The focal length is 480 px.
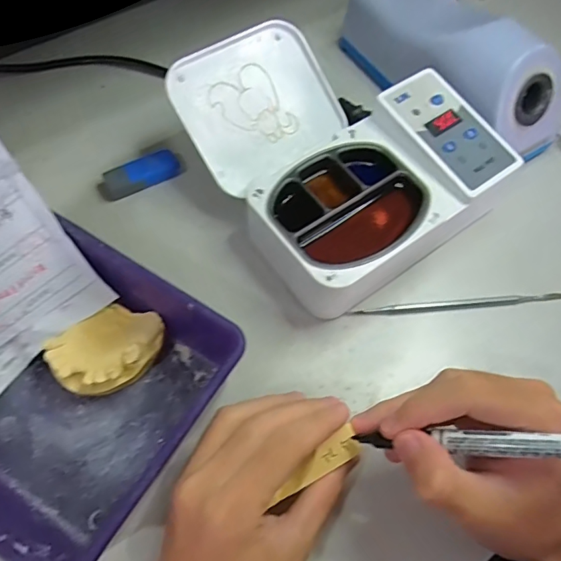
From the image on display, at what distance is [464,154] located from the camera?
0.359 metres

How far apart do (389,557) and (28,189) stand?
317mm

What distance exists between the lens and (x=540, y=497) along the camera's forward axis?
23.1cm

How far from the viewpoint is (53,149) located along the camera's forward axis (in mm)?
423

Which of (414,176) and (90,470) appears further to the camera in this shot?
(414,176)

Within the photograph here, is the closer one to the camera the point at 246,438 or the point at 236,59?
the point at 246,438

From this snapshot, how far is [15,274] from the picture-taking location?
0.314 meters

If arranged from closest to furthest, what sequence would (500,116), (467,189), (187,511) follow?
(187,511), (467,189), (500,116)

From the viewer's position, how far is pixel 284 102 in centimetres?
39.2

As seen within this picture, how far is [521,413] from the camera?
226 mm

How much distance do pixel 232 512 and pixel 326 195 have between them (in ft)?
0.787

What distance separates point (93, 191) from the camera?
40.5cm

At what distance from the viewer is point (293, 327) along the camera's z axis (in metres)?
0.352

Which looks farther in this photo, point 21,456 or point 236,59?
point 236,59

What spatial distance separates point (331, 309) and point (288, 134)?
14.9cm

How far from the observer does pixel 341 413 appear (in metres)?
0.262

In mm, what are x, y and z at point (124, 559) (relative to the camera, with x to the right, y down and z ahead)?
(-91, 163, 282)

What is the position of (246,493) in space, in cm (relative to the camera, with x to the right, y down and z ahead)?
(-1.5, 9.6, 21.7)

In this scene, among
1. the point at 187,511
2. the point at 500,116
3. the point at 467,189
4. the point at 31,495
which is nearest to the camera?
the point at 187,511

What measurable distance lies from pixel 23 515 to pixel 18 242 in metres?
0.162

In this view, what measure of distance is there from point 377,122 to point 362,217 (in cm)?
8.3

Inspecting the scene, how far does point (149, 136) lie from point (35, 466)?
0.924 feet

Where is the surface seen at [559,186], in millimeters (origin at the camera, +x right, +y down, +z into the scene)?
(389, -131, 670)
